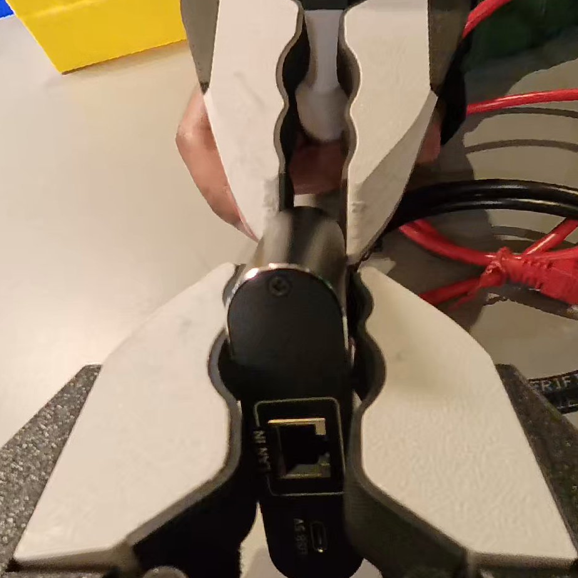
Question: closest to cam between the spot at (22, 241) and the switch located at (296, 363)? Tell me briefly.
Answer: That's the switch located at (296, 363).

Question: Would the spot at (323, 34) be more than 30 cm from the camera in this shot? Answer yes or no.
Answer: no

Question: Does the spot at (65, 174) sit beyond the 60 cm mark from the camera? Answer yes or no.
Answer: no

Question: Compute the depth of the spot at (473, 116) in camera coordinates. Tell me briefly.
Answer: 29.9 cm.

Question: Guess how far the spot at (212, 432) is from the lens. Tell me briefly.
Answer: Roughly 7.8 cm.

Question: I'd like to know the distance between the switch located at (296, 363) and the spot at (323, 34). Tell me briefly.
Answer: ~14.8 cm

